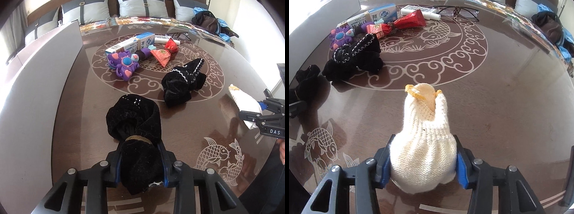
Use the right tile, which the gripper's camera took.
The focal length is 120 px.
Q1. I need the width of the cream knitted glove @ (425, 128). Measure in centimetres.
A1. 5.1 cm

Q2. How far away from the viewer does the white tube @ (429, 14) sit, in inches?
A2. 8.9 in

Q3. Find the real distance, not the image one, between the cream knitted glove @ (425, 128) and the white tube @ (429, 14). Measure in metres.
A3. 0.261 m

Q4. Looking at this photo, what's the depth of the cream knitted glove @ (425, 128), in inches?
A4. 3.9 in

